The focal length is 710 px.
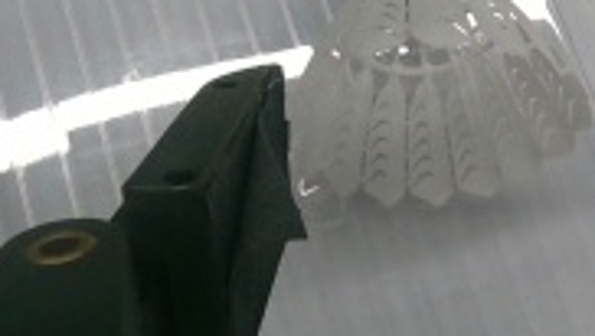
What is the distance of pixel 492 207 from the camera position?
0.580 ft

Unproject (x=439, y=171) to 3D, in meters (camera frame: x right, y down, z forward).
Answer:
(0.034, 0.001, 0.168)

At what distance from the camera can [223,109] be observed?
9.9 cm

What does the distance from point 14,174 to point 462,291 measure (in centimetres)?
11.2

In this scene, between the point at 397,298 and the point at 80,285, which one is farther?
the point at 397,298

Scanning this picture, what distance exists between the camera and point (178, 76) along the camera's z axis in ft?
0.619

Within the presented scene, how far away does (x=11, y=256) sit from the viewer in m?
0.080

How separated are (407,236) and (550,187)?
4.0cm

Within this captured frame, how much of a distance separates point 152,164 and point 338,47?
8.4 cm

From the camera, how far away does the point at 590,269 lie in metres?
0.172

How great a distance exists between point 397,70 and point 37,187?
3.60 inches

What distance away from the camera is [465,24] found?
155 mm

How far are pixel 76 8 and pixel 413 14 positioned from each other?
9.0 cm

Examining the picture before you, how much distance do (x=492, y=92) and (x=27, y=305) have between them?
11.6 centimetres

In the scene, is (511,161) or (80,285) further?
(511,161)

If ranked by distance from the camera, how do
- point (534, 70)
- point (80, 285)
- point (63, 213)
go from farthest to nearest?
point (63, 213), point (534, 70), point (80, 285)

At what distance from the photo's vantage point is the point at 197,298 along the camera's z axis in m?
0.083

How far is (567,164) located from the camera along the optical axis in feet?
0.585

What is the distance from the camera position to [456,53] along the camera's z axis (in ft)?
0.512

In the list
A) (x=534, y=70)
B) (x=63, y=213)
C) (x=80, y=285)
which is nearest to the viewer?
(x=80, y=285)

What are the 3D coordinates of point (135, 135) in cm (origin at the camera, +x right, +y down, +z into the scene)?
(-3.9, -0.8, 18.5)

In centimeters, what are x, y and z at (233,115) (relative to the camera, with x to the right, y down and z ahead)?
(-0.8, -0.7, 9.6)
